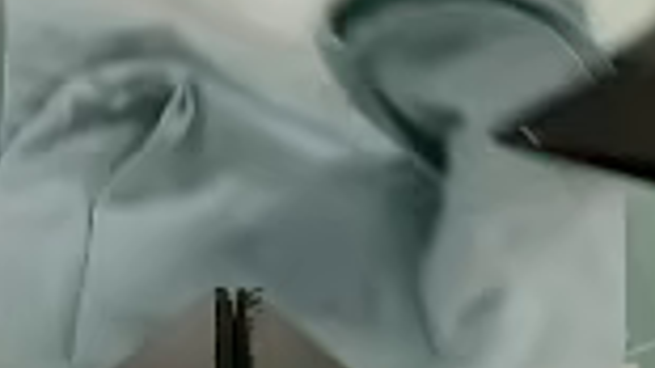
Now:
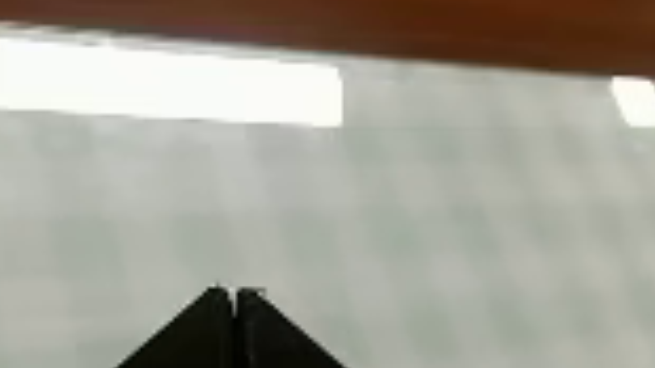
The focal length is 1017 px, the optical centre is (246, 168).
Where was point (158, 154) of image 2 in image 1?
out of view
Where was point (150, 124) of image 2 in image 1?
out of view
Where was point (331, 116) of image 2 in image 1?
out of view
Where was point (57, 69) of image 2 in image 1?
out of view
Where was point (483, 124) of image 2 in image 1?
out of view
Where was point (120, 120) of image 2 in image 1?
out of view
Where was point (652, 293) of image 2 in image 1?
out of view
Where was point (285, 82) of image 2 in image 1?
out of view
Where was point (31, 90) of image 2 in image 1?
out of view
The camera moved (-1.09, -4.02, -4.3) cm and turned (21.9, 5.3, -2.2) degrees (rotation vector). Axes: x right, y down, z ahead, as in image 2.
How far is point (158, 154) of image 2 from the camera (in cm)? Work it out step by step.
Same point in image 1: out of view, so can't triangulate
Depth by eye ≈ 62.9 cm
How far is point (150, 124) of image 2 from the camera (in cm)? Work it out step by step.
Same point in image 1: out of view, so can't triangulate
Depth by eye ≈ 63.9 cm
